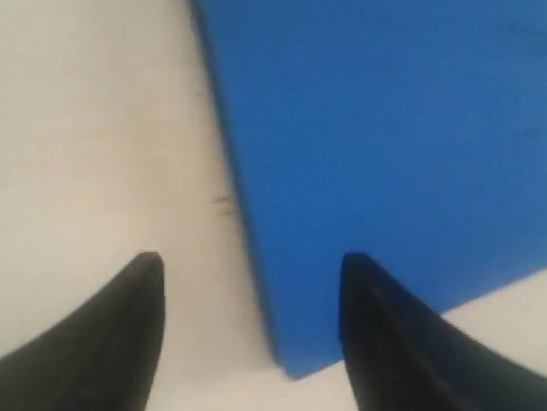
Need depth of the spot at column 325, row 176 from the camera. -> around 16.6 centimeters
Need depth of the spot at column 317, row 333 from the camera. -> around 17.5 centimeters
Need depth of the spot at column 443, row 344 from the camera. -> around 8.6 centimeters
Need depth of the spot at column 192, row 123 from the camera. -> around 14.5 centimeters
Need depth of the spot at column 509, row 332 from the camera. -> around 21.4 centimeters
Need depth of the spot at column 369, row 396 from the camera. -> around 9.9 centimeters
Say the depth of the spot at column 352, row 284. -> around 11.1 centimeters
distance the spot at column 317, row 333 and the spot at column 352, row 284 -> around 6.9 centimeters
